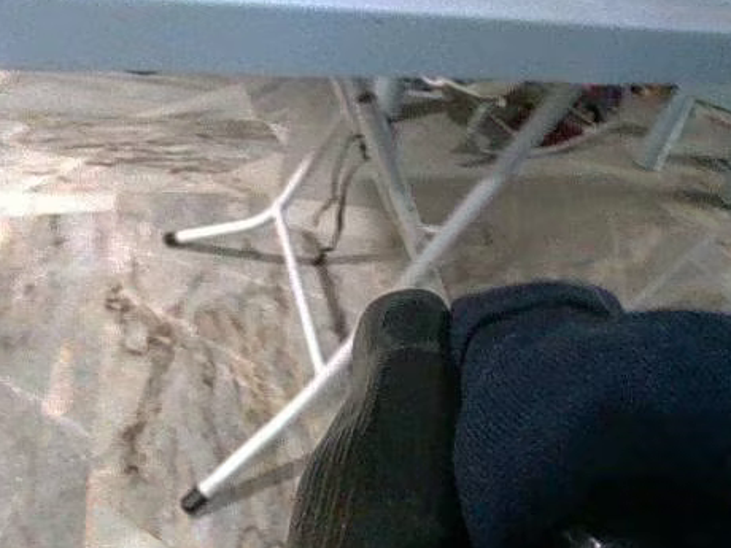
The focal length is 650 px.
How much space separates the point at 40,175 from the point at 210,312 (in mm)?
488

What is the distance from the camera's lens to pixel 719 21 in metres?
0.44

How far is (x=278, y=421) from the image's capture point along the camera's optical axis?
88.4 centimetres

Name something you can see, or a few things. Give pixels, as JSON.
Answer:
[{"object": "navy cloth", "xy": [704, 429]}]

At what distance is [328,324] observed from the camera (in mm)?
1134

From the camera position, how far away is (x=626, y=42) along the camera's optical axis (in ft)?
1.34

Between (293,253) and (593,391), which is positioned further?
(293,253)

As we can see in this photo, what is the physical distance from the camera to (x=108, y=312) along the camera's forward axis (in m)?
1.10

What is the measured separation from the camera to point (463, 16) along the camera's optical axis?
14.63 inches

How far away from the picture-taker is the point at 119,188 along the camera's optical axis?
4.343 ft

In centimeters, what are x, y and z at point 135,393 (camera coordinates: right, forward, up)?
(-34.2, 99.3, -17.9)

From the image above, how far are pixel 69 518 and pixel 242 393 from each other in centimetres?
28.2

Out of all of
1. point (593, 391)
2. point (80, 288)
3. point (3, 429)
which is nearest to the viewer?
point (593, 391)

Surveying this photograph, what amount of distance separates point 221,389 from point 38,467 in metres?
0.26

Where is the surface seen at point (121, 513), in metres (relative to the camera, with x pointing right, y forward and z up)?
(-0.315, 0.859, -0.312)

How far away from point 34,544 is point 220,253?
569mm

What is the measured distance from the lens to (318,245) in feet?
4.17

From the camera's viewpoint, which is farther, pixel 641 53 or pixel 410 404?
pixel 641 53
